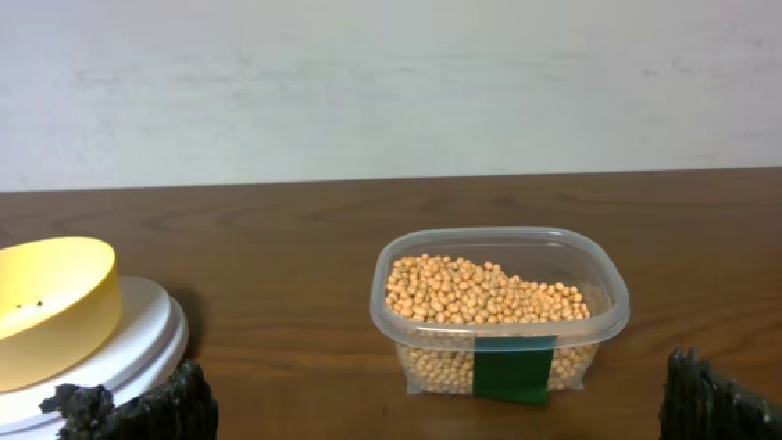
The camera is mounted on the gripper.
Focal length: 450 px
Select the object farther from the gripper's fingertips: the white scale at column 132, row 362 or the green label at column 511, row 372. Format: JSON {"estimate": "white scale"}
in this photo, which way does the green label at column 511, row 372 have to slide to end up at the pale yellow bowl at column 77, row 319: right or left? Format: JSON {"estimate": "left"}
